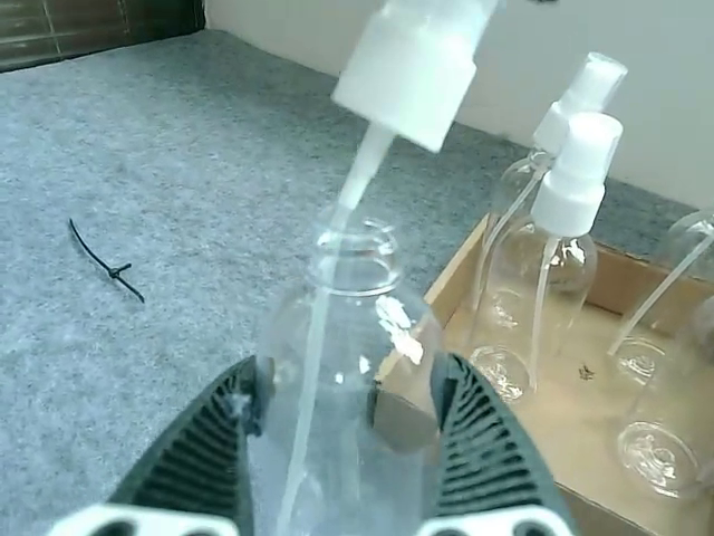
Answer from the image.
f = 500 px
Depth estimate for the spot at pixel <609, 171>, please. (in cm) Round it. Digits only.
44
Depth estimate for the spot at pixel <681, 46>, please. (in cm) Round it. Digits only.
36
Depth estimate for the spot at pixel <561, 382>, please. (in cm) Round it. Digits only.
26
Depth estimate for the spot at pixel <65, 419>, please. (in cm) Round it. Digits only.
23
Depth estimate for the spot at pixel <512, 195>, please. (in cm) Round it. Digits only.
25
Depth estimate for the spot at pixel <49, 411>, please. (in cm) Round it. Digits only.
23
